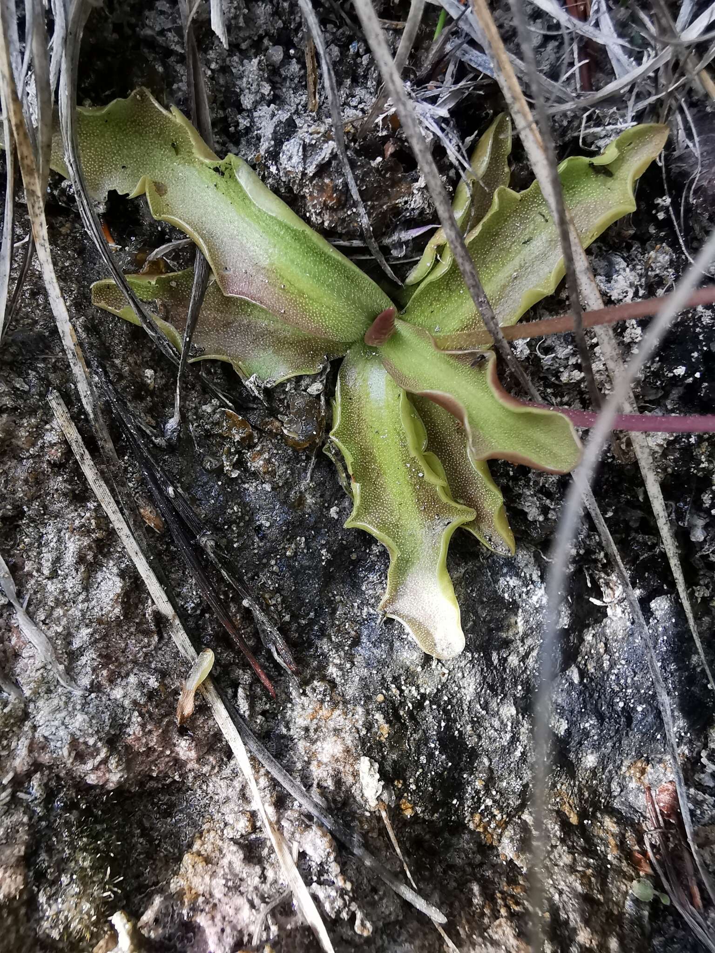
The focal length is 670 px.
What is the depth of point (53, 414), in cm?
8.8
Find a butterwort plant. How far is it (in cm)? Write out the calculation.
Location: (378, 342)
Opposite edges: (82, 109), (568, 471)
Span in pixels = √((568 − 82)² + (471 − 109)²) = 606 px
Real span ≈ 8.2 cm
Depth = focal length × real span ÷ span in pixels = 670 × 8.2 ÷ 606 = 9.1 cm
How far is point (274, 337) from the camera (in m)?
0.095
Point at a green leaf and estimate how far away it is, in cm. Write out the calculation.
Location: (224, 215)
Opposite edges: (78, 110), (367, 327)
Span in pixels = √((367 − 78)² + (327 − 110)²) = 361 px
Real span ≈ 4.8 cm
Depth = focal length × real span ÷ span in pixels = 670 × 4.8 ÷ 361 = 8.9 cm
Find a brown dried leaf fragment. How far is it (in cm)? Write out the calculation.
Location: (193, 685)
Opposite edges: (177, 724), (208, 649)
Span in pixels = √((208 − 177)² + (724 − 649)²) = 81 px
Real span ≈ 1.1 cm
Depth = focal length × real span ÷ span in pixels = 670 × 1.1 ÷ 81 = 9.1 cm
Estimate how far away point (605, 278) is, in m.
0.092
